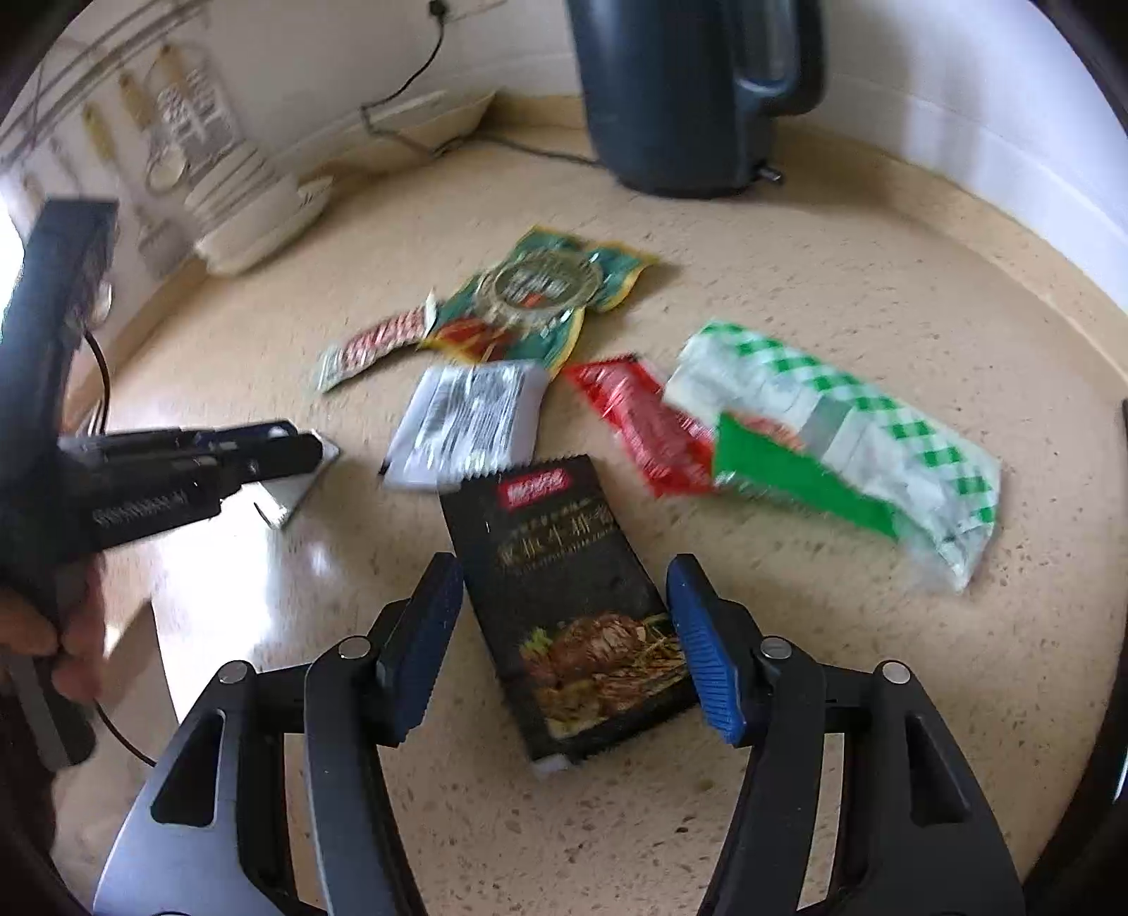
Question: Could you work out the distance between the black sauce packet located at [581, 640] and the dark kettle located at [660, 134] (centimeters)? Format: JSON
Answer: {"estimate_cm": 28.6}

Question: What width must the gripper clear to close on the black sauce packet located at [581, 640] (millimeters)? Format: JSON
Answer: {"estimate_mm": 49}

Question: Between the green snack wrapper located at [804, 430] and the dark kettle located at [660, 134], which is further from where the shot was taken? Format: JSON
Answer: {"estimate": "dark kettle"}

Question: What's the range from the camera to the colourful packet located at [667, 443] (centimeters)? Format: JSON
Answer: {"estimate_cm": 14.6}

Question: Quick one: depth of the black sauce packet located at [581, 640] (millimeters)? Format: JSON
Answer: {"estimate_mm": 107}

